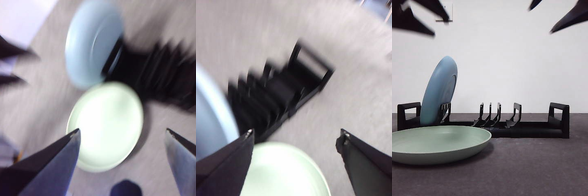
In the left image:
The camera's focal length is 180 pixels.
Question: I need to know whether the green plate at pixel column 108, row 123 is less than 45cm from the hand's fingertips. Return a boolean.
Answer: true

